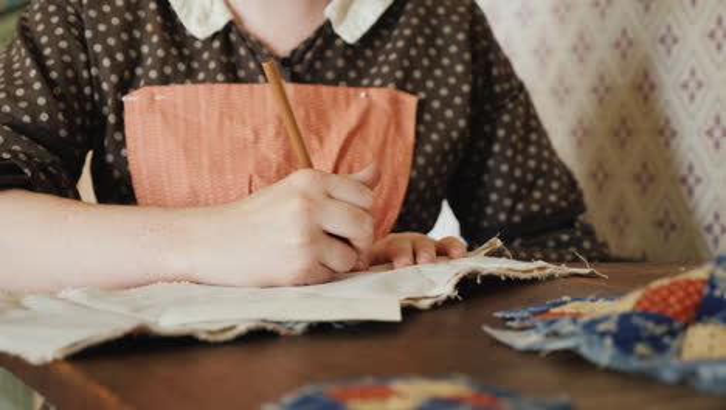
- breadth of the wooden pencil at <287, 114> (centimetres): 0.9
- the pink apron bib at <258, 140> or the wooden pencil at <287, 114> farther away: pink apron bib
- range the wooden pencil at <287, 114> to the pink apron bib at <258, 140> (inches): 7.3
